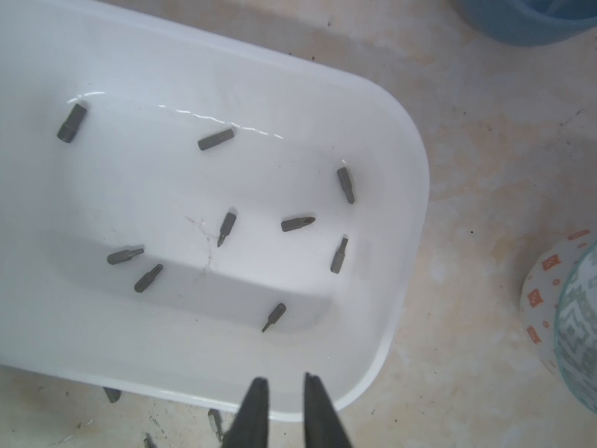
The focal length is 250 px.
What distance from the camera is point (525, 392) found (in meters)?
0.210

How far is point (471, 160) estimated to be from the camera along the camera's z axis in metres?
0.195

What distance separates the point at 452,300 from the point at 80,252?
0.283 meters

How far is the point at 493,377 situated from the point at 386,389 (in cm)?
8.8

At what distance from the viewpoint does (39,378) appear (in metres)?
0.180

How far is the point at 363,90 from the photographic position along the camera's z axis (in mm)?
121

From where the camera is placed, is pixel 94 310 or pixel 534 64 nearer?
pixel 94 310

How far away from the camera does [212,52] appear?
122 millimetres

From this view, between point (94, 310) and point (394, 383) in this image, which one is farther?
point (394, 383)

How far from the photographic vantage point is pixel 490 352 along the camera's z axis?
0.206m

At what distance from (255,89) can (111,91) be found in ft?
0.351

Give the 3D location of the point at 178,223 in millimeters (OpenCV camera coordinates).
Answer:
(-87, 0, 179)

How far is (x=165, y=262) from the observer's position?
0.180 m

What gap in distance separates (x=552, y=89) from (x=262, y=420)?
0.274 m

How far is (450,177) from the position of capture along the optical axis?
0.639 feet

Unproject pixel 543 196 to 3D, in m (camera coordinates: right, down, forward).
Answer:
(0.186, -0.020, 0.201)

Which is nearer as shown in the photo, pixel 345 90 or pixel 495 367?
pixel 345 90
